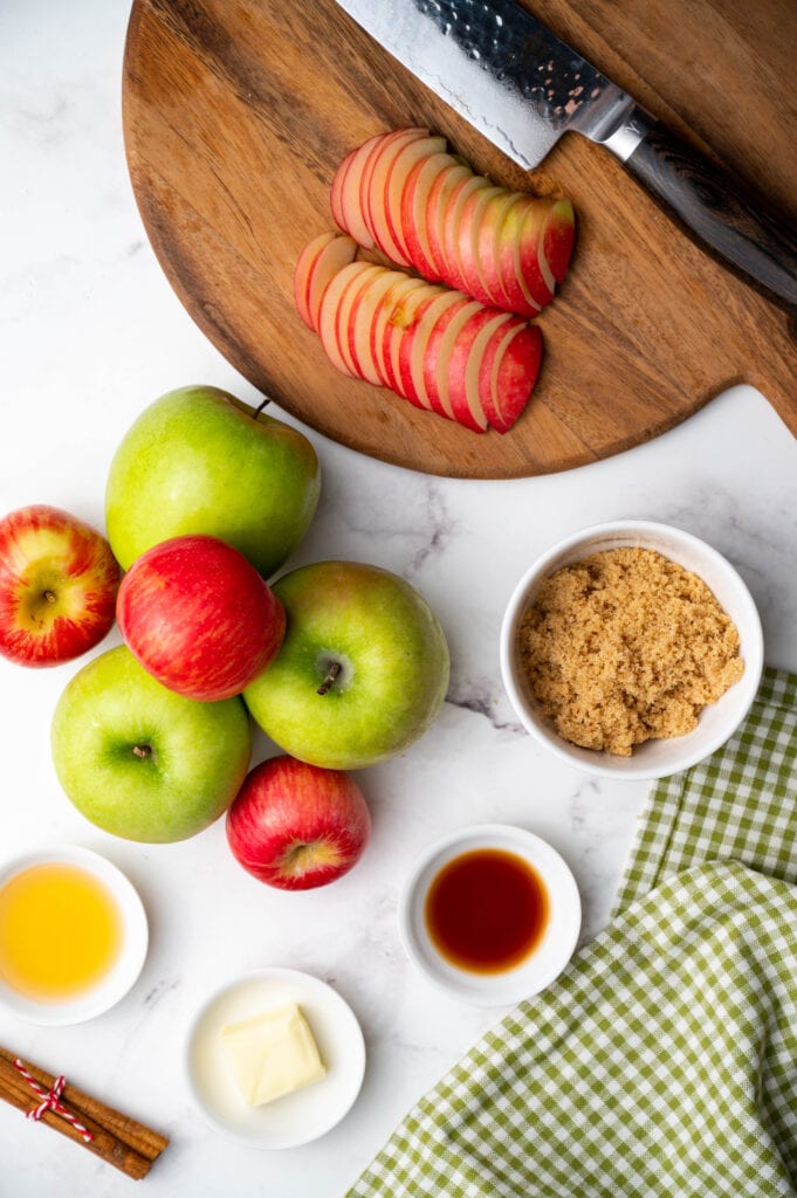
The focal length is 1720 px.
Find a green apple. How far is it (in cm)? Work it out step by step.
Pixel: (211, 479)
Edge pixels: (110, 473), (318, 486)
Size in pixels = sqrt((318 - 110)^2 + (486 - 473)^2) = 208 px
Physical size: about 8.2 cm
Depth = focal length * physical size / size in pixels = 1720 * 8.2 / 208 = 67.8 cm
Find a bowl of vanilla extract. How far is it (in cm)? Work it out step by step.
Pixel: (492, 913)
Edge pixels: (398, 915), (581, 910)
Size in pixels = sqrt((581 - 398)^2 + (915 - 910)^2) = 183 px
Physical size: about 7.9 cm
Depth = focal length * physical size / size in pixels = 1720 * 7.9 / 183 = 74.3 cm
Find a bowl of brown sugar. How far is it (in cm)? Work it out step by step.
Pixel: (631, 649)
Edge pixels: (501, 638), (762, 661)
Size in pixels = sqrt((762 - 501)^2 + (661 - 638)^2) = 262 px
Physical size: about 10.8 cm
Depth = focal length * physical size / size in pixels = 1720 * 10.8 / 262 = 70.9 cm
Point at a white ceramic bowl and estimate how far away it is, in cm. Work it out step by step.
Pixel: (709, 716)
Edge pixels: (613, 522), (666, 775)
Size in pixels = sqrt((666 - 613)^2 + (775 - 522)^2) = 258 px
Physical size: about 10.5 cm
Depth = focal length * physical size / size in pixels = 1720 * 10.5 / 258 = 70.0 cm
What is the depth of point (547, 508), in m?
0.749
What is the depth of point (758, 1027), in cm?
73.2
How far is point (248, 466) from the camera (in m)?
0.674
